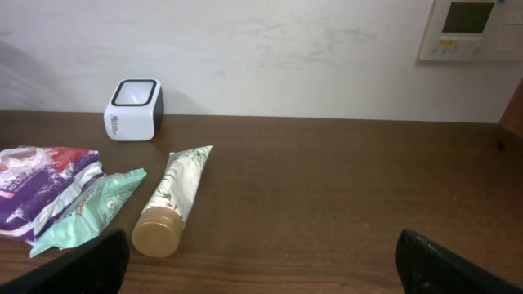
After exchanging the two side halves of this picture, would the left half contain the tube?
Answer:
No.
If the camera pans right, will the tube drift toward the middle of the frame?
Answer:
No.
